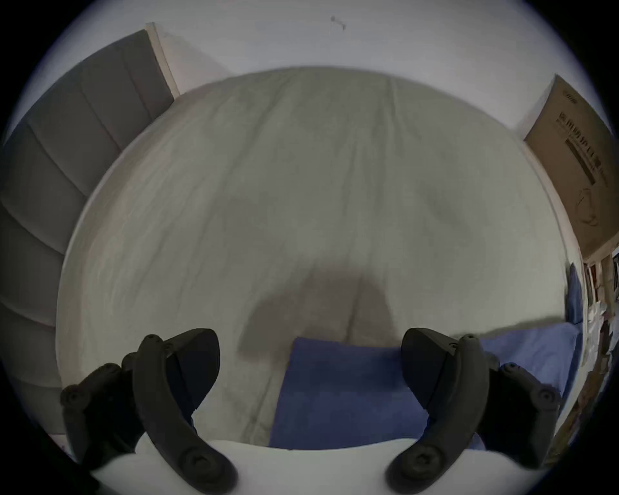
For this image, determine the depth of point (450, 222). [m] 0.133
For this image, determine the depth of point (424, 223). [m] 0.133
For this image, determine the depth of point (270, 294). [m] 0.116
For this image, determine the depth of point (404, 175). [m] 0.156
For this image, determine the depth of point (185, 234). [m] 0.139
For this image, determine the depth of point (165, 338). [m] 0.103
